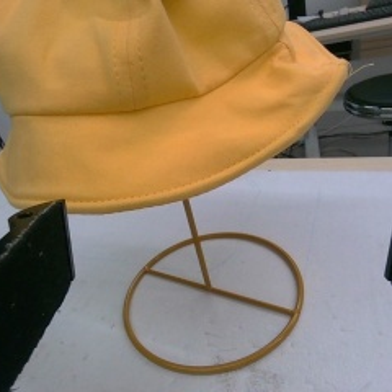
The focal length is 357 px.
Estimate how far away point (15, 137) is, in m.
0.171
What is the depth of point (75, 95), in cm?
15.6
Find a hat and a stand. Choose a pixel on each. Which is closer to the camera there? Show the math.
Hat: pixel (156, 90), depth ≈ 15.8 cm
Stand: pixel (213, 301), depth ≈ 30.5 cm
Depths: 15.8 < 30.5
Closer: hat
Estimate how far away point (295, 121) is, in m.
0.155
